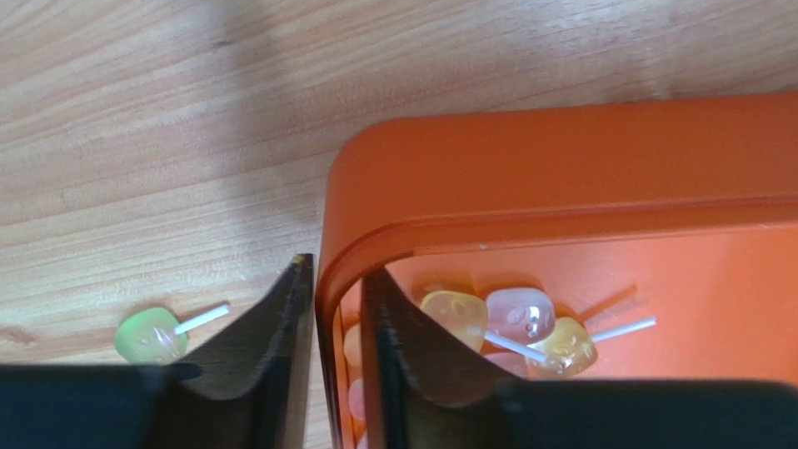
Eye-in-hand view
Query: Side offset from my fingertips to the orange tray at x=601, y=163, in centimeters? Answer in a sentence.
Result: The left-right offset of the orange tray at x=601, y=163 with respect to the end effector is 5.8 cm right.
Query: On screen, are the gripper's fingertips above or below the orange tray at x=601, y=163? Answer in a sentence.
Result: The gripper's fingertips appear below the orange tray at x=601, y=163 in the image.
